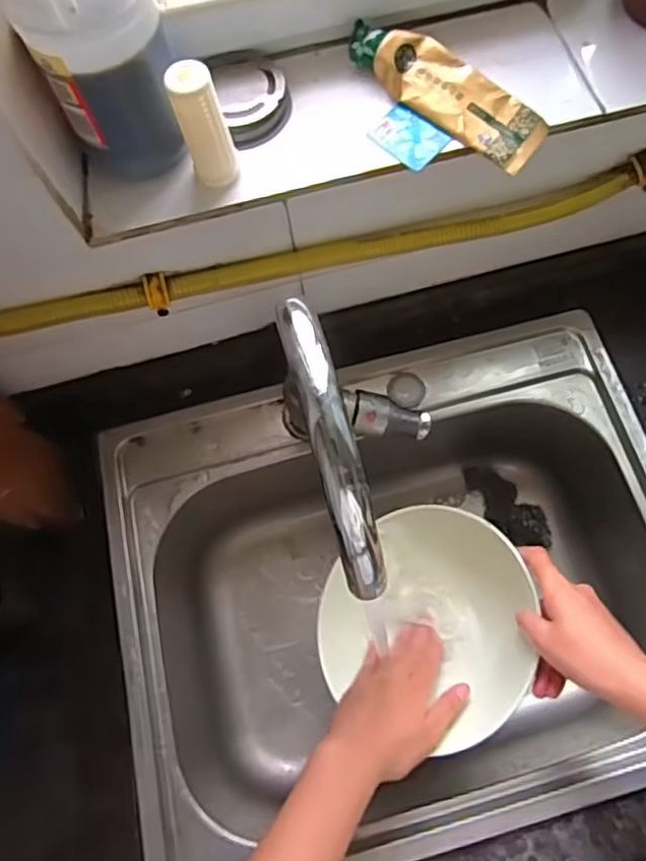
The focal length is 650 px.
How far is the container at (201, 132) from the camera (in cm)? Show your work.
Edges: (181, 60), (224, 189)
Real size ≈ 9.4 cm
Size in pixels = sqrt((224 - 181)^2 + (189 - 60)^2) = 136 px
Distance = focal length * real size / size in pixels = 650 * 9.4 / 136 = 44.9 cm
